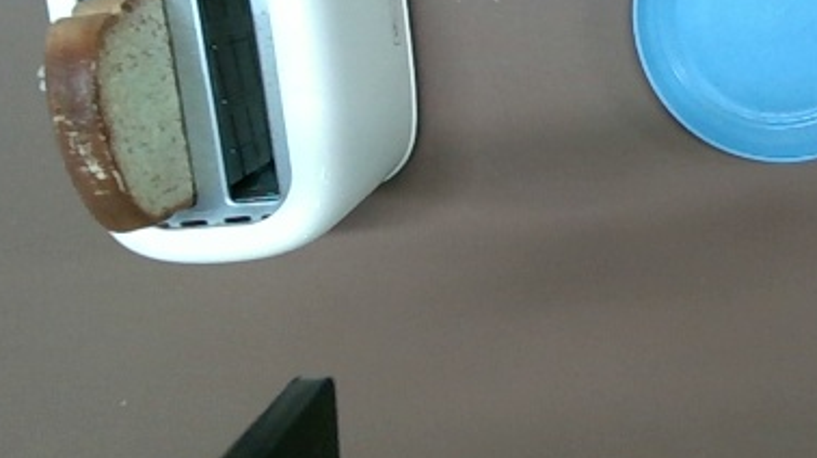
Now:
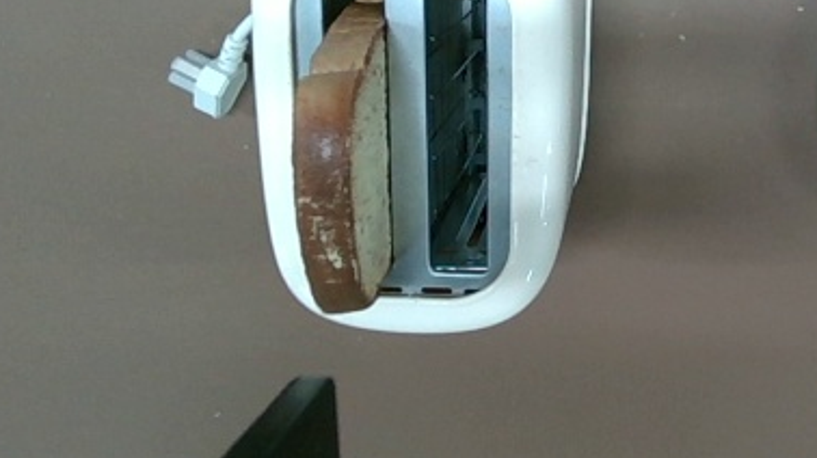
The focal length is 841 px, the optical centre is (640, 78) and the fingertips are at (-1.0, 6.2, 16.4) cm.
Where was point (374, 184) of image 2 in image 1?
[152, 118]
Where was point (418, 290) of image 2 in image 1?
[220, 221]
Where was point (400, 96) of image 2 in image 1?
[182, 47]
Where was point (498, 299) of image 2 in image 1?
[294, 221]
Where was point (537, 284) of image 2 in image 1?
[336, 206]
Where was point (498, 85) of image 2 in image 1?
[263, 26]
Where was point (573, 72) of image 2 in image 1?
[361, 21]
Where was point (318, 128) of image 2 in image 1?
[66, 57]
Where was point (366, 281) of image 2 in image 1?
[140, 197]
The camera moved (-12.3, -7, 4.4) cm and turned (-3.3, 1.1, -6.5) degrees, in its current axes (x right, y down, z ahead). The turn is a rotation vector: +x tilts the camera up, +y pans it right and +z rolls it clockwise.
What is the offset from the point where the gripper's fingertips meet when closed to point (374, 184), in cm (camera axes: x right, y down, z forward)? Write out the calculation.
In image 1: (152, 118)
Lens distortion: small
Corrected for the turn = (152, 118) rotated by (3.3, -1.1, 6.5) degrees = (131, 13)
Disparity in x = 131 − 374 = -243 px
Pixels from centre = 131 − 640 = -509 px
Depth = (focal length × move right − pixels from centre × move ahead) ÷ disparity = (841 × (-12.3) − (-509) × 4.4) ÷ (-243) = (-10344.3 − (-2239.6)) ÷ (-243) = -8104.7 ÷ (-243) = 33.4 cm
Right of the camera = (x − centre x) × depth ÷ focal length = (374 − 640) × 33.4 ÷ 841 = -10.6 cm
Down from the camera = (y − centre y) × depth ÷ focal length = (184 − 78) × 33.4 ÷ 841 = 4.2 cm
From the fingertips = (right, down, depth) − fingertips = (-10.6, 4.2, 33.4) − (-1.0, 6.2, 16.4) = (-9.6, -2.0, 17.0) cm
Would the fingertips close on that exact spot? no
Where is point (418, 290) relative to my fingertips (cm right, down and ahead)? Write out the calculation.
In image 1: (220, 221)
Lens distortion: small
Corrected for the turn = (220, 221) rotated by (3.3, -1.1, 6.5) degrees = (192, 123)
Disparity in x = 192 − 418 = -226 px
Pixels from centre = 192 − 640 = -448 px
Depth = (focal length × move right − pixels from centre × move ahead) ÷ disparity = (841 × (-12.3) − (-448) × 4.4) ÷ (-226) = (-10344.3 − (-1971.2)) ÷ (-226) = -8373.1 ÷ (-226) = 37.0 cm
Right of the camera = (x − centre x) × depth ÷ focal length = (418 − 640) × 37.0 ÷ 841 = -9.8 cm
Down from the camera = (y − centre y) × depth ÷ focal length = (290 − 78) × 37.0 ÷ 841 = 9.3 cm
From the fingertips = (right, down, depth) − fingertips = (-9.8, 9.3, 37.0) − (-1.0, 6.2, 16.4) = (-8.8, 3.1, 20.6) cm
Would the fingertips close on that exact spot? no
